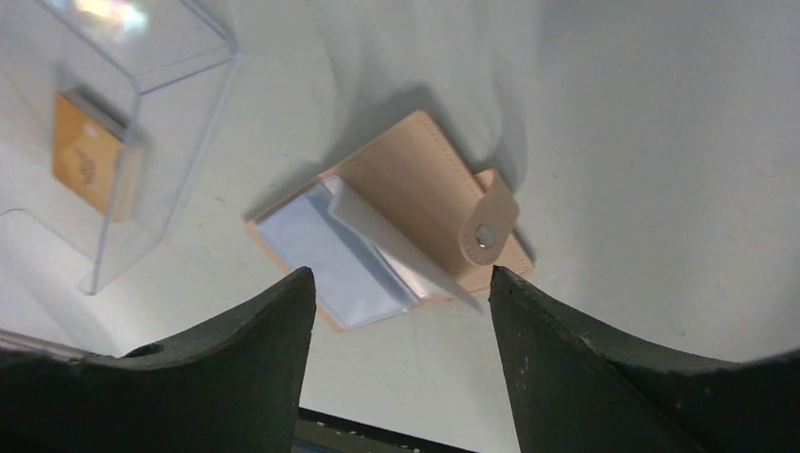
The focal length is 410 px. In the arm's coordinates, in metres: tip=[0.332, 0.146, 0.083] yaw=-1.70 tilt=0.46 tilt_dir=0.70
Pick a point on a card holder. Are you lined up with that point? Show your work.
Card holder: at (451, 209)
Going straight down, the gripper lands at: (449, 191)
Offset right in the image ~ 0.001 m
Offset up in the image ~ -0.011 m
Image right, in the arm's axes = (cos(yaw), sin(yaw)) = (cos(-1.70), sin(-1.70)) = (-0.129, -0.992)
Image up, in the arm's axes = (-sin(yaw), cos(yaw)) = (0.992, -0.129)
Move = offset right * image right + offset up * image up = 0.001 * (-0.129, -0.992) + (-0.011) * (0.992, -0.129) = (-0.011, 0.000) m
Goal = tip + move = (0.332, 0.146) + (-0.011, 0.000) = (0.321, 0.146) m
Length of the move = sqrt((-0.011)**2 + 0.000**2) = 0.011 m
Lined up (within 0.02 m)? 0.011 < 0.02, so yes
